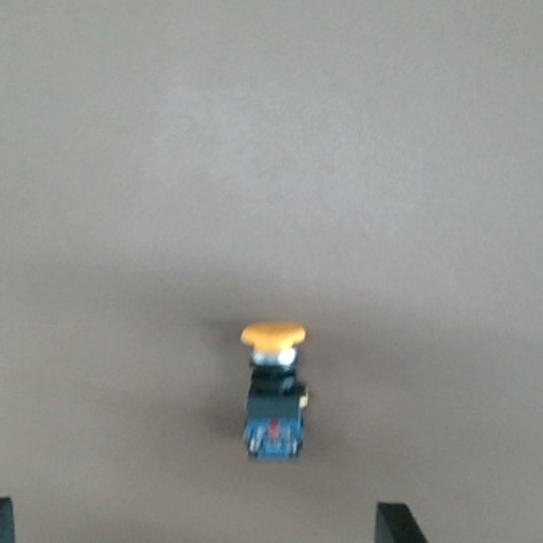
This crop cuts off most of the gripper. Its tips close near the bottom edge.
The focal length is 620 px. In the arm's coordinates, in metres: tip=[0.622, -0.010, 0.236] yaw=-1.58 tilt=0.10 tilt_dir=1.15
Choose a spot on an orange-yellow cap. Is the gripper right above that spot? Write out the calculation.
Orange-yellow cap: at (266, 337)
Going straight down, the gripper lands at: (252, 363)
Error right in the image: about 0.009 m
Error up in the image: about 0.016 m
Image right, in the arm's axes = (cos(yaw), sin(yaw)) = (cos(-1.58), sin(-1.58)) = (-0.009, -1.000)
Image up, in the arm's axes = (-sin(yaw), cos(yaw)) = (1.000, -0.009)
Move = error right * image right + error up * image up = 0.009 * (-0.009, -1.000) + 0.016 * (1.000, -0.009) = (0.016, -0.009) m
Target = tip + move = (0.622, -0.010) + (0.016, -0.009) = (0.638, -0.019) m
Distance to move = sqrt(0.016^2 + (-0.009)^2) = 0.018 m
Lined up (within 0.02 m)? 0.018 < 0.02, so yes
